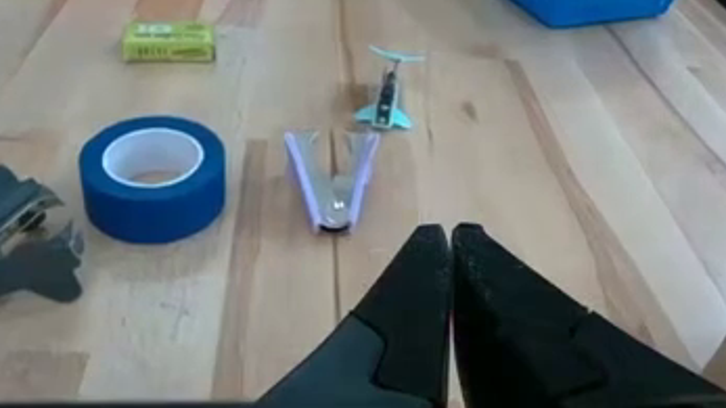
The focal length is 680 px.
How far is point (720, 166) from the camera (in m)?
0.39
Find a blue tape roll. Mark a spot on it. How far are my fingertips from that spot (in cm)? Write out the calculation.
Where the fingertips would meet: at (462, 265), depth ≈ 10.9 cm
Blue tape roll: at (153, 160), depth ≈ 29.7 cm
Ahead = object depth − fingertip depth = 29.7 − 10.9 = 18.8 cm
Right of the fingertips ≈ -11.6 cm
Down from the fingertips ≈ -1.4 cm
Total distance = √(ahead² + right² + down²) = √(18.8² + (-11.6)² + (-1.4)²) = 22.1 cm
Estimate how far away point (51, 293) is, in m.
0.25
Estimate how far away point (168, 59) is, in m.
0.41
